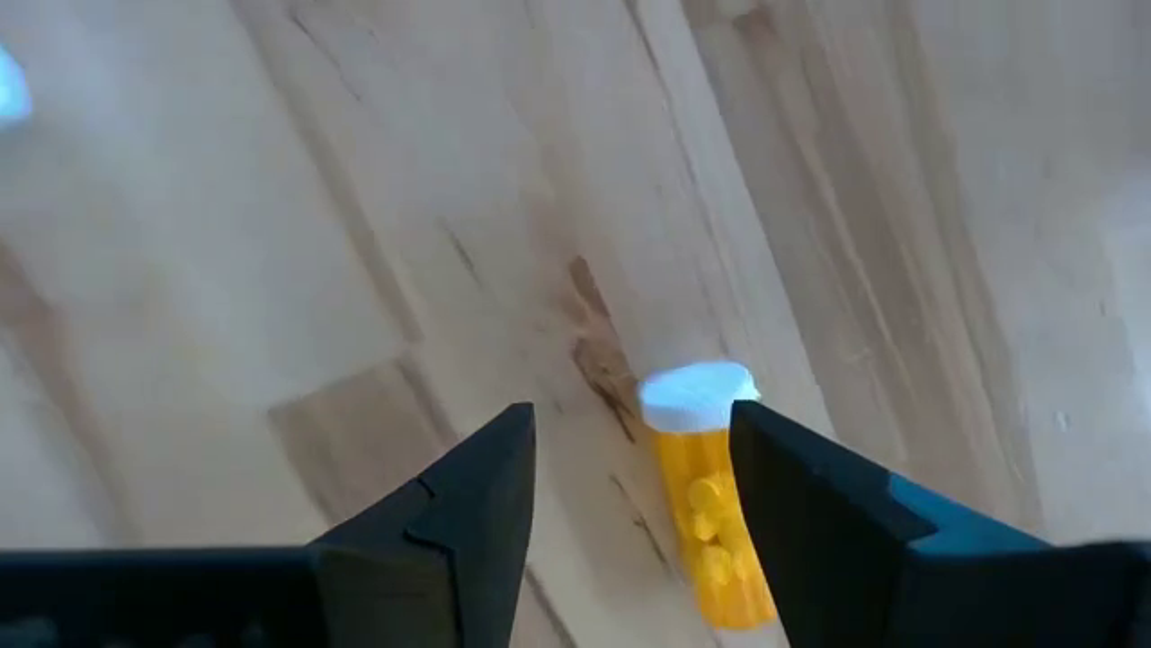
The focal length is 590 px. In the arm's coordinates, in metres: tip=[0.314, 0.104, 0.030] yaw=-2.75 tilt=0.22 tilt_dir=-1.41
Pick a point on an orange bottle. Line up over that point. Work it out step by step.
Orange bottle: at (707, 504)
Going straight down, the gripper lands at: (621, 374)
Error right in the image ≈ 0.021 m
Error up in the image ≈ -0.030 m
Image right, in the arm's axes = (cos(yaw), sin(yaw)) = (cos(-2.75), sin(-2.75)) = (-0.924, -0.382)
Image up, in the arm's axes = (-sin(yaw), cos(yaw)) = (0.382, -0.924)
Move = error right × image right + error up × image up = 0.021 × (-0.924, -0.382) + (-0.030) × (0.382, -0.924) = (-0.031, 0.020) m
Goal = tip + move = (0.314, 0.104) + (-0.031, 0.020) = (0.283, 0.124) m
Distance to move = √((-0.031)² + 0.020²) = 0.037 m
Lined up to begin with (within 0.02 m)? 0.037 ≥ 0.02, so no
